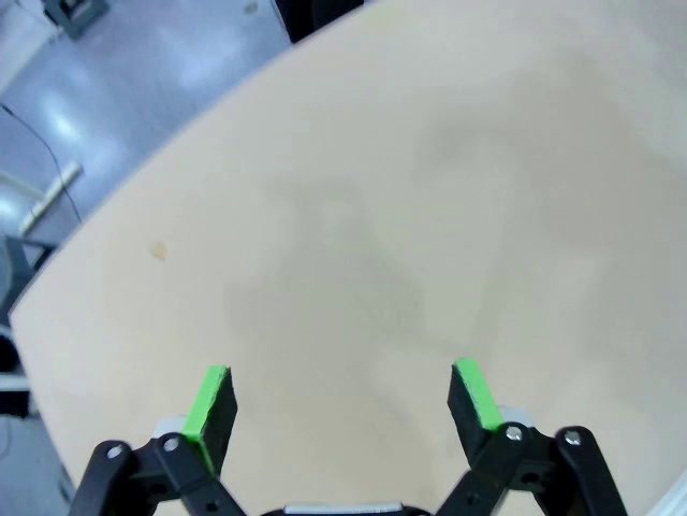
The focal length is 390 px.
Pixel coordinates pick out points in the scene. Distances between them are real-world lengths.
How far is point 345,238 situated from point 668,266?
0.310 m

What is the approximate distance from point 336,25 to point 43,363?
518 millimetres

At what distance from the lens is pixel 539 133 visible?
12.59 inches

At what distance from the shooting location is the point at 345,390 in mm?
301

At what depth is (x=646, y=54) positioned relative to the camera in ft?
1.048

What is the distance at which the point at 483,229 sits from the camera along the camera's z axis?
1.019 feet

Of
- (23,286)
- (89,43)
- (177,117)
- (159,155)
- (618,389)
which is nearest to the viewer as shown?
(618,389)

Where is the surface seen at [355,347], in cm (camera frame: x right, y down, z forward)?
(1.1, 6.7, 30.7)

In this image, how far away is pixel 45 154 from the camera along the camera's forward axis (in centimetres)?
163.6

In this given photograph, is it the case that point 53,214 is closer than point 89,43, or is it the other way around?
point 53,214

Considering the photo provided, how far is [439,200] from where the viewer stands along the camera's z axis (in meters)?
0.321

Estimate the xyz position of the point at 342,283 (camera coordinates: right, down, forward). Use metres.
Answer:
(0.000, 0.015, 0.319)

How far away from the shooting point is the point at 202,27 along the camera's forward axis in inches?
63.70

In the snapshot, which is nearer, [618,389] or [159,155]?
[618,389]

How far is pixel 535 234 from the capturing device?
30.3cm

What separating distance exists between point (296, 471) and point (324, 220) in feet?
0.704

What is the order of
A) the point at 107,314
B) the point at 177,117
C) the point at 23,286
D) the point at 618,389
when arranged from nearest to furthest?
the point at 618,389
the point at 107,314
the point at 23,286
the point at 177,117

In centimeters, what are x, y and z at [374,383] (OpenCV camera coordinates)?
(2.5, 9.4, 29.9)

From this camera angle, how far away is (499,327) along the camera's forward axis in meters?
0.293

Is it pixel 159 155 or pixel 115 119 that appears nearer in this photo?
pixel 159 155

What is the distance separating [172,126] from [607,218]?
1645 millimetres

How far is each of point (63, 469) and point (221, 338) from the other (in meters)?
1.675

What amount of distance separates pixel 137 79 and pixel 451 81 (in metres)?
1.863
